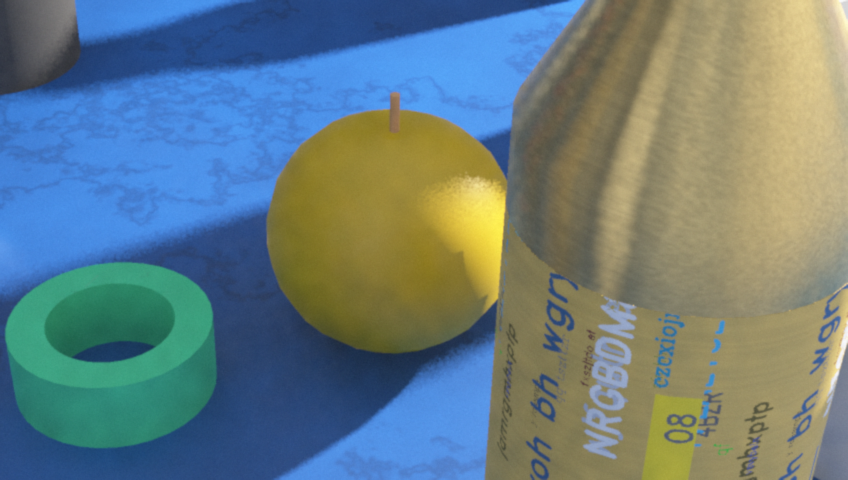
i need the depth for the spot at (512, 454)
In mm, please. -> 264 mm.
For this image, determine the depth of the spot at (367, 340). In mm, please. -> 356 mm.
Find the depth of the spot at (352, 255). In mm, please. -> 341 mm.
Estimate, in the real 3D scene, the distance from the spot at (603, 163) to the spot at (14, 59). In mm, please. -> 313 mm.
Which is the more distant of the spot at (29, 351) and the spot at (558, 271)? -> The spot at (29, 351).
